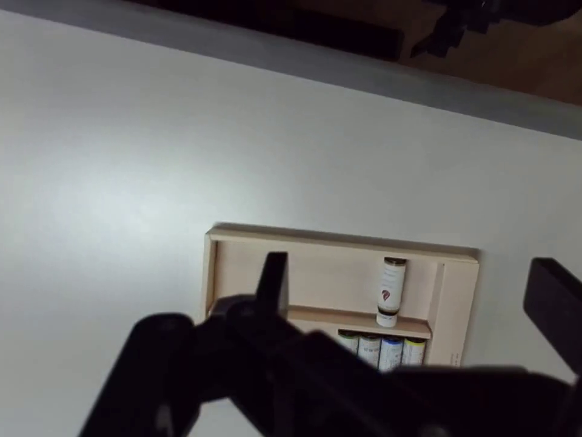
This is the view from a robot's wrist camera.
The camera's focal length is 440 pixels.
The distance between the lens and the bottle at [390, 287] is 46.8 centimetres.
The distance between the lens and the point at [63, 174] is 48.1 centimetres.
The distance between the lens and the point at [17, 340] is 52.6 centimetres.
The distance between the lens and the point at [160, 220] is 48.8 centimetres.
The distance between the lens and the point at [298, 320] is 48.8 centimetres.
